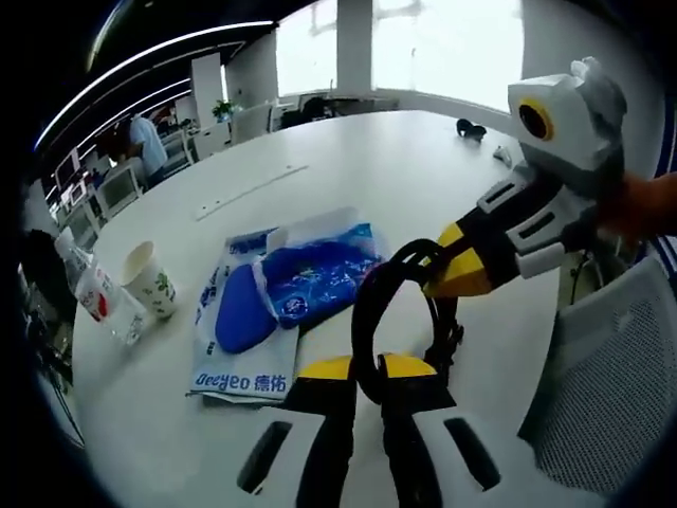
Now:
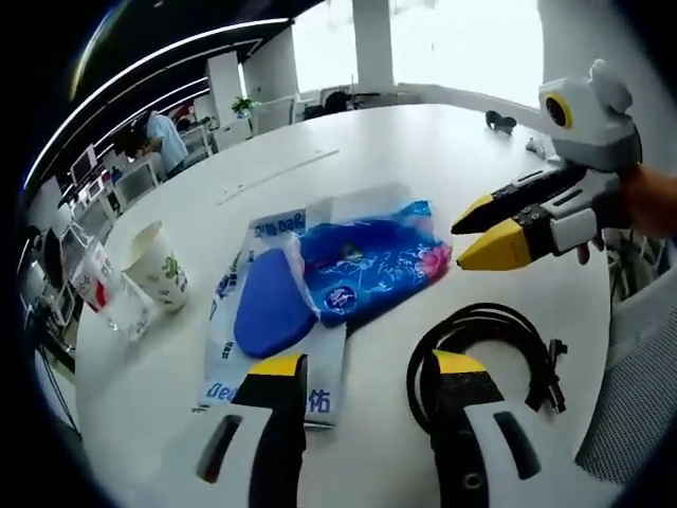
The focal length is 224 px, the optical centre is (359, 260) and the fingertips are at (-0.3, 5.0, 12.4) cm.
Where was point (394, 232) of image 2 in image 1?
[341, 250]
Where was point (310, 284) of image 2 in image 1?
[271, 295]
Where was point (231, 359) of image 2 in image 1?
[214, 355]
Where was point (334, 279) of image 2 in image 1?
[290, 291]
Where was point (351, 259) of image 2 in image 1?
[304, 275]
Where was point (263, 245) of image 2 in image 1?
[237, 261]
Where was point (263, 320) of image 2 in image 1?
[238, 323]
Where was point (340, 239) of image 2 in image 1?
[294, 259]
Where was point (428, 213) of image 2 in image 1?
[370, 234]
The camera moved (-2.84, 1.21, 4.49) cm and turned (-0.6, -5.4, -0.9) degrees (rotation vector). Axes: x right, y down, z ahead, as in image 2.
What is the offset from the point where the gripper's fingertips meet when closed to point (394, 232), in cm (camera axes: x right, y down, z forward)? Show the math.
Same point in image 1: (341, 250)
Lens distortion: small
Without the rotation = (341, 250) rotated by (0.6, 5.4, 0.9) degrees = (362, 248)
Parallax in x = 362 - 394 = -32 px
Pixels from centre = 362 - 359 = 3 px
Depth = (focal length × move right - pixels from centre × move ahead) / parallax = (224 × (-2.84) - 3 × 4.49) / (-32) = (-636.16 - 13.47) / (-32) = -649.63 / (-32) = 20.3 cm
Right of the camera = (x - centre x) × depth / focal length = (394 - 359) × 20.3 / 224 = 3.2 cm
Down from the camera = (y - centre y) × depth / focal length = (232 - 260) × 20.3 / 224 = -2.5 cm
Offset = (right, down, depth) - fingertips = (3.2, -2.5, 20.3) - (-0.3, 5.0, 12.4) = (3.5, -7.5, 7.9) cm
Is that point where the fingertips would close? no
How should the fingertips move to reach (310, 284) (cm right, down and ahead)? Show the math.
Same point in image 1: (271, 295)
Lens distortion: too large to triangulate
Depth by eye ≈ 16.6 cm
Right of the camera = (x - centre x) × depth / focal length = (310 - 359) × 16.6 / 224 = -3.6 cm
Down from the camera = (y - centre y) × depth / focal length = (284 - 260) × 16.6 / 224 = 1.8 cm
Offset = (right, down, depth) - fingertips = (-3.6, 1.8, 16.6) - (-0.3, 5.0, 12.4) = (-3.3, -3.2, 4.2) cm
Is that point where the fingertips would close? no
